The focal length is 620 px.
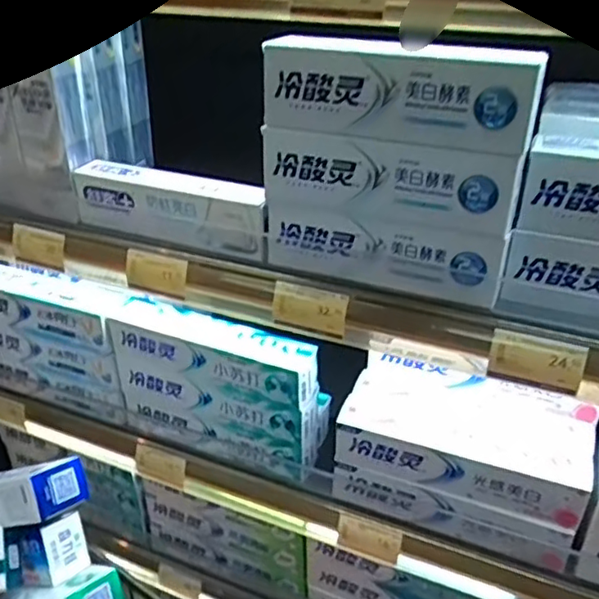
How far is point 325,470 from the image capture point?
0.639 metres

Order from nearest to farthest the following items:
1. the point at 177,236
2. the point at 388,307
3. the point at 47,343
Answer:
the point at 388,307
the point at 177,236
the point at 47,343

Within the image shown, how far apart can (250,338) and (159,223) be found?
14.6 cm

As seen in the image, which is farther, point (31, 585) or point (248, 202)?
point (31, 585)

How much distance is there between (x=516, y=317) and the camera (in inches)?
18.53

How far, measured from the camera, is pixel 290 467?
65.9 cm

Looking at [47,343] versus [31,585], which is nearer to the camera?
[31,585]

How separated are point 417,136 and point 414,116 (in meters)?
0.013

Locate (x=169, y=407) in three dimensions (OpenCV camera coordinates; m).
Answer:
(-0.148, 0.123, 0.700)

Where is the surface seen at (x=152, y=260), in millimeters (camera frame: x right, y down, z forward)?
(-137, -36, 572)

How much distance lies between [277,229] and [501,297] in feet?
0.616

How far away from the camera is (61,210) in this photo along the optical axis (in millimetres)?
612

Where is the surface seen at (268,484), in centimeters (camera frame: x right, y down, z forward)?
(-3.4, 20.4, 68.1)

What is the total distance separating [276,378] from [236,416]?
88 millimetres

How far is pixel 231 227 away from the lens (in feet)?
1.750

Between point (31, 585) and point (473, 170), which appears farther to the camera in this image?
point (31, 585)

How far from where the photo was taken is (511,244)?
1.503ft

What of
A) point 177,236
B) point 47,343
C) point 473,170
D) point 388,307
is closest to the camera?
point 473,170

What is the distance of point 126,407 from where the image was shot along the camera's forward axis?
2.395 feet

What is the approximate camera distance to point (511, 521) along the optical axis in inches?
22.55

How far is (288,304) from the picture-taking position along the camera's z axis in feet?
1.736

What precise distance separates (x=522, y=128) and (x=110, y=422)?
575 millimetres

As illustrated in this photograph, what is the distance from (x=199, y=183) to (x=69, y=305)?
0.239 m
